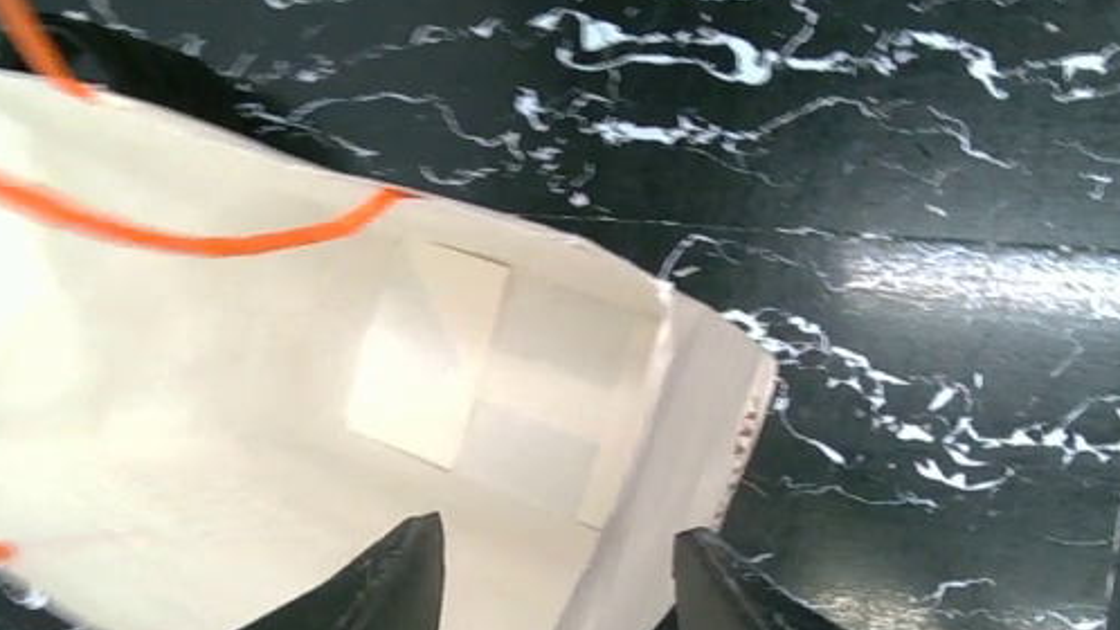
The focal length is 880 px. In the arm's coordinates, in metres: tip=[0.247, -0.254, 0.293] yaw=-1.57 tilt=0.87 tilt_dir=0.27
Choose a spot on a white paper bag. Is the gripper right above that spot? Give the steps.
White paper bag: at (318, 403)
Going straight down, the gripper lands at: (737, 454)
Gap right in the image ≈ -0.215 m
Gap up in the image ≈ 0.021 m
Image right, in the arm's axes = (cos(yaw), sin(yaw)) = (cos(-1.57), sin(-1.57)) = (0.001, -1.000)
Image up, in the arm's axes = (-sin(yaw), cos(yaw)) = (1.000, 0.001)
Move = gap right × image right + gap up × image up = -0.215 × (0.001, -1.000) + 0.021 × (1.000, 0.001) = (0.021, 0.215) m
New position = tip + move = (0.247, -0.254) + (0.021, 0.215) = (0.268, -0.039) m
Length of the move = √(0.021² + 0.215²) = 0.216 m
Lined up (within 0.02 m)? 0.216 ≥ 0.02, so no
